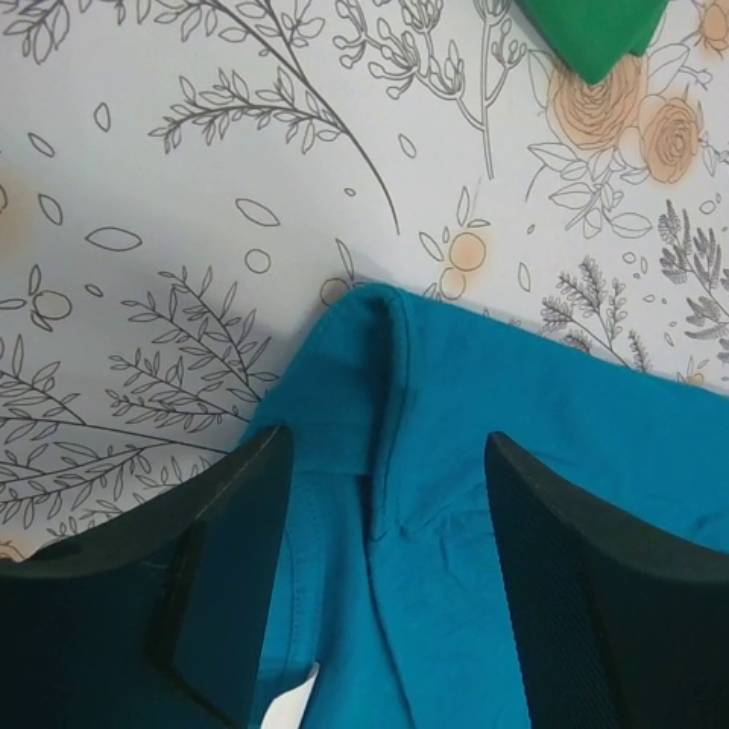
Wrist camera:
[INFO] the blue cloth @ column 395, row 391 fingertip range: 0.8 in.
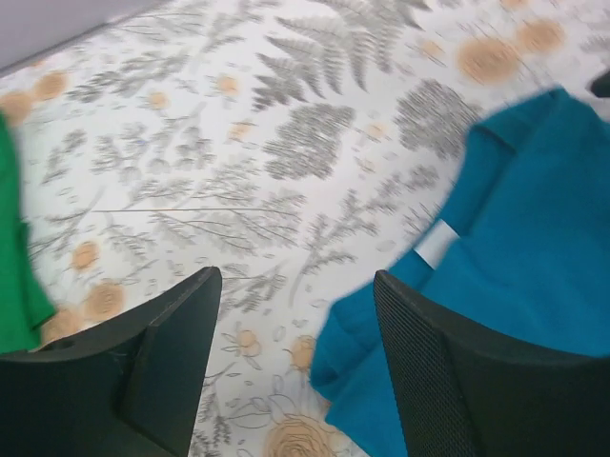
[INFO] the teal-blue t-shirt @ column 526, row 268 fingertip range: 5.5 in.
